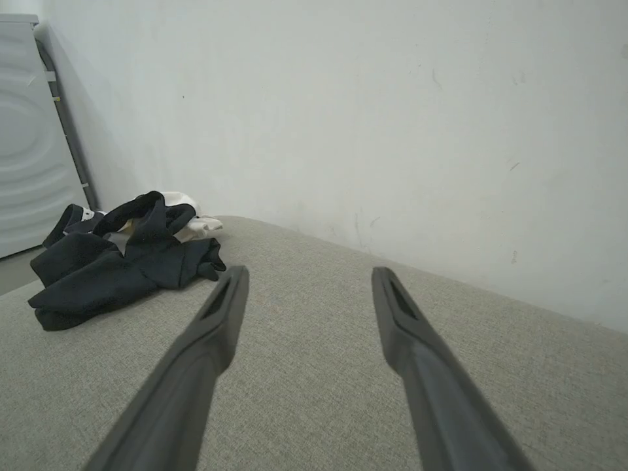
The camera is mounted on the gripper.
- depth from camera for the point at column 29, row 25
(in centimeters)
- 116.4 cm.
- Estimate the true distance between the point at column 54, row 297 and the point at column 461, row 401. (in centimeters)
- 37.9 cm.
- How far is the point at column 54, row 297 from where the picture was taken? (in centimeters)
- 31.1 cm.
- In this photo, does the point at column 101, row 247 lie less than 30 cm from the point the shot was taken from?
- No.
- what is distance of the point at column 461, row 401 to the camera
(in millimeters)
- 62 mm.
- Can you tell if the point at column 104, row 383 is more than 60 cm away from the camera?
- No.
